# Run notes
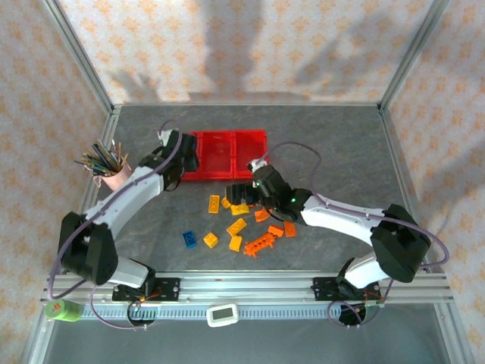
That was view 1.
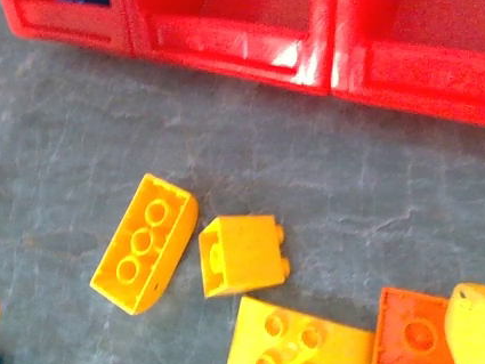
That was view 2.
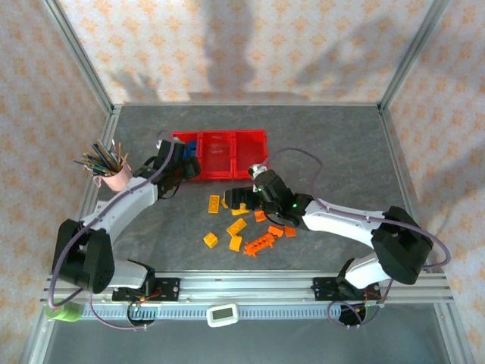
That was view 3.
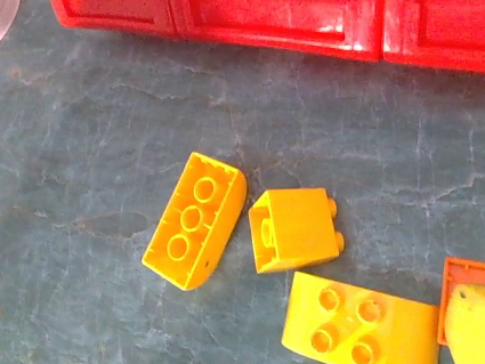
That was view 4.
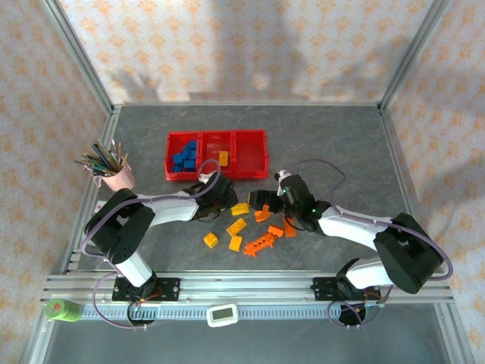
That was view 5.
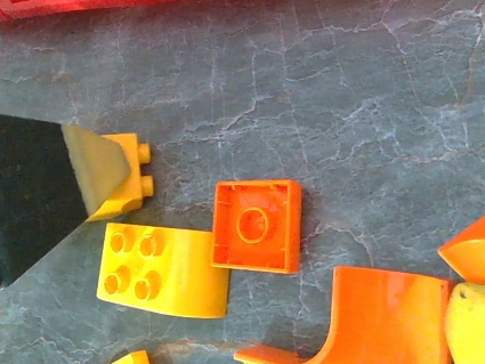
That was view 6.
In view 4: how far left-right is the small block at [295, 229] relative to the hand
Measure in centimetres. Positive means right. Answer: +3.2
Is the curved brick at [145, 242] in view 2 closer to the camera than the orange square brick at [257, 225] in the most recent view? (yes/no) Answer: no
